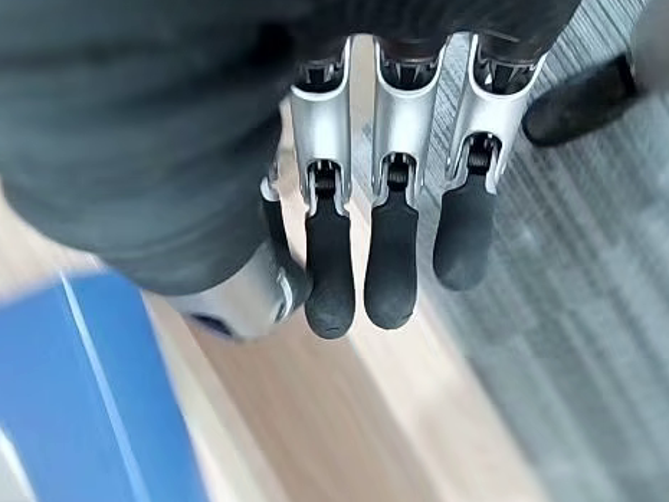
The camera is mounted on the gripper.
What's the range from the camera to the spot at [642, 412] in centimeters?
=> 59.6
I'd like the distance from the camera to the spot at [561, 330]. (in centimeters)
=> 61.2
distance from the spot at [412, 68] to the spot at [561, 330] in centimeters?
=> 59.7
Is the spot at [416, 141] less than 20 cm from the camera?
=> Yes
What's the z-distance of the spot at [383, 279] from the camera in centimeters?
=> 12.9
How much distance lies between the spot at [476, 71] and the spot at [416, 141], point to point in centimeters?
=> 2.2
